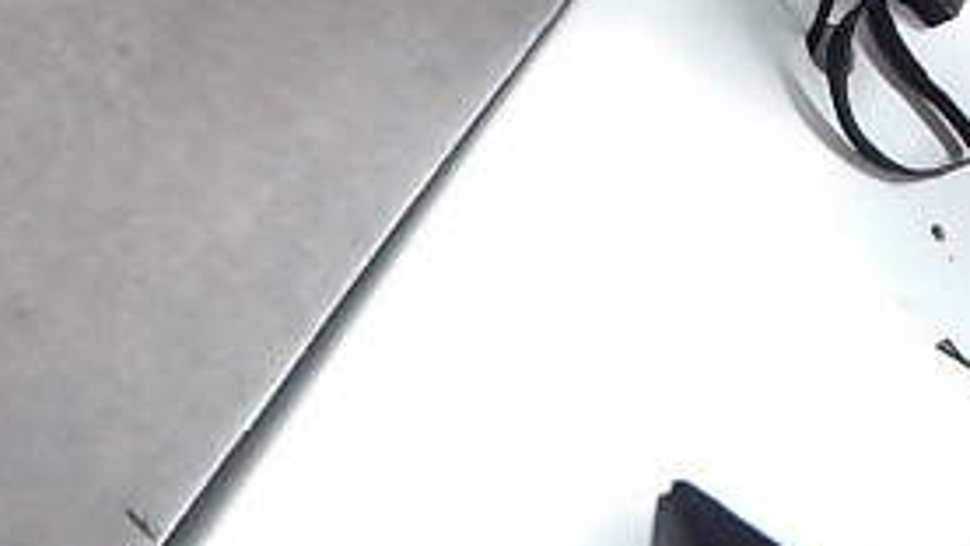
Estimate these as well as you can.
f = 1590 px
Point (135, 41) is 0 mm above the work surface.
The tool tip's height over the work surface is 244 mm.
